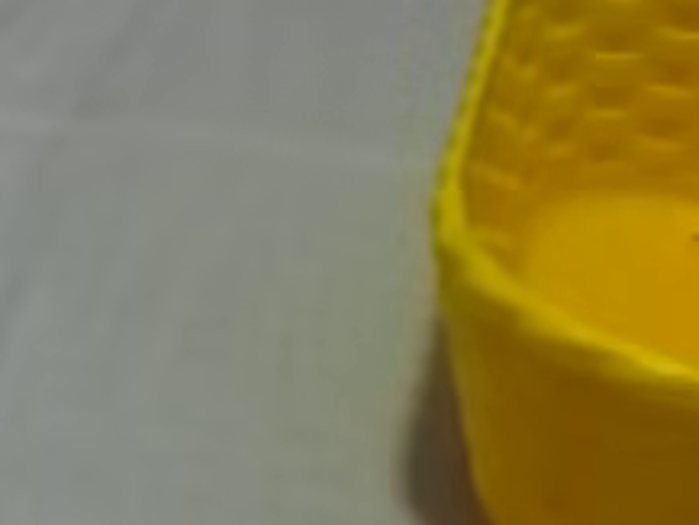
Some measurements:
- Kindly provide the distance between the surface at (x=517, y=426) and the surface at (x=352, y=478). Answer in a sentence.
- Measured point to point, the surface at (x=517, y=426) and the surface at (x=352, y=478) are 0.076 meters apart.
- Please report the distance between the lens and the surface at (x=517, y=426). Answer in a sentence.
- The surface at (x=517, y=426) has a depth from the camera of 0.272 meters.
- Looking at this photo, what's the depth of the surface at (x=578, y=62)? Answer in a sentence.
- Judging by eye, the surface at (x=578, y=62) is 0.411 meters from the camera.
- Is the surface at (x=268, y=143) or is the surface at (x=517, y=455) the farther one from the camera? Answer in a sentence.
- In terms of distance to the camera, between the surface at (x=268, y=143) and the surface at (x=517, y=455) the larger belongs to the surface at (x=268, y=143).
- From the surface at (x=517, y=455), how far is the surface at (x=146, y=475)? Answer in a sentence.
- The direct distance between the surface at (x=517, y=455) and the surface at (x=146, y=475) works out to 0.105 meters.
- What distance separates the surface at (x=449, y=165) from the camera? Answer in a sentence.
- Seen from the camera, the surface at (x=449, y=165) lies at a depth of 0.275 meters.
- camera to the surface at (x=146, y=475) distance pls
Tell me briefly.
- The depth of the surface at (x=146, y=475) is 0.328 meters.
- Estimate the distance from the camera to the surface at (x=352, y=478). Answer in a sentence.
- Looking through the camera, the surface at (x=352, y=478) is about 0.335 meters away.
